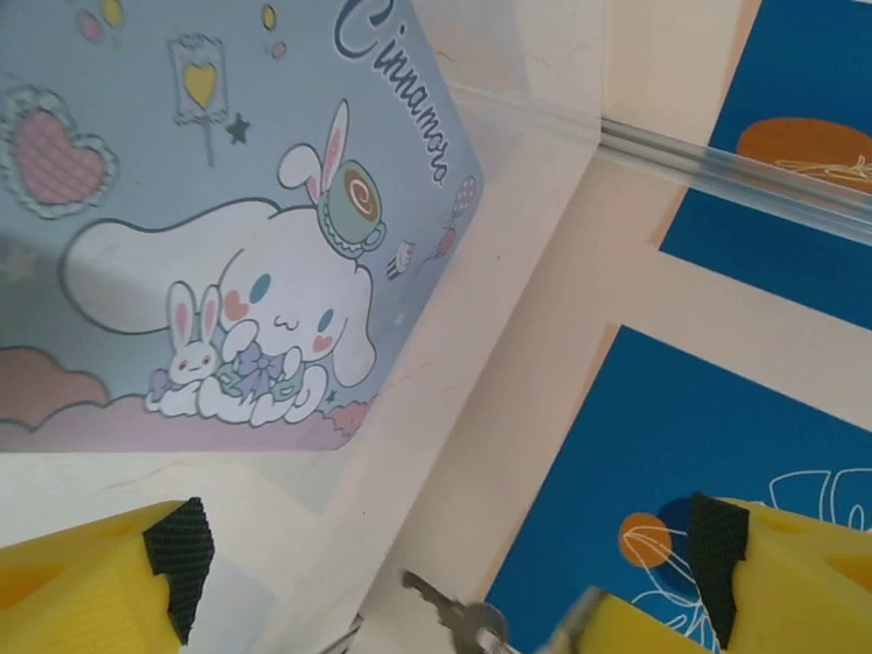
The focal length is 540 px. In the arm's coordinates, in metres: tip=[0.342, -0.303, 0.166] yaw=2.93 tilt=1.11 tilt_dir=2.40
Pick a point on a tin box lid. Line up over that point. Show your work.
Tin box lid: pixel (205, 232)
Spot straight below the gripper: (160, 362)
Offset right in the image: about 0.022 m
Offset up in the image: about 0.020 m
Image right, in the arm's axes = (cos(yaw), sin(yaw)) = (cos(2.93), sin(2.93)) = (-0.978, 0.210)
Image up, in the arm's axes = (-sin(yaw), cos(yaw)) = (-0.210, -0.978)
Move = offset right * image right + offset up * image up = 0.022 * (-0.978, 0.210) + 0.020 * (-0.210, -0.978) = (-0.026, -0.015) m
New position = tip + move = (0.342, -0.303) + (-0.026, -0.015) = (0.316, -0.318) m
Distance to move = sqrt((-0.026)^2 + (-0.015)^2) = 0.030 m
Lined up before moving (within 0.02 m)? 0.030 >= 0.02, so no
